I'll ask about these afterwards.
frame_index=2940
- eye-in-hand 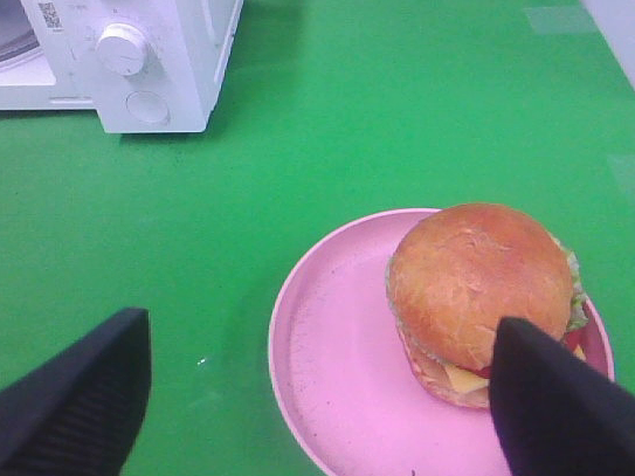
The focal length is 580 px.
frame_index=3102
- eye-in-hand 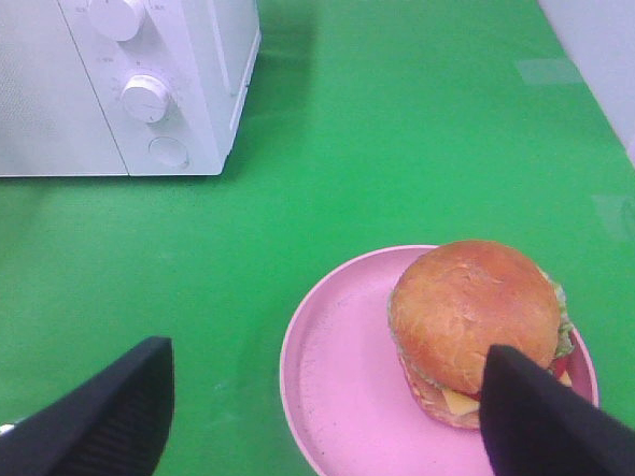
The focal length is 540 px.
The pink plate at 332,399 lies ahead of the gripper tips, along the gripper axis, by 8.0in.
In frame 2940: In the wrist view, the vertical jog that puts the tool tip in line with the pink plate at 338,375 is 6.4in down.
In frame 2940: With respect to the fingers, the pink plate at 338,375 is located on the right.
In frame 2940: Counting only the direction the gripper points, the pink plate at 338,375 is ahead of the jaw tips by 8.0in.
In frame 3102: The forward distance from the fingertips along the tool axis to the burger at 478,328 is 6.3in.
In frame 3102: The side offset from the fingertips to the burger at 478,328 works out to 3.3in to the right.
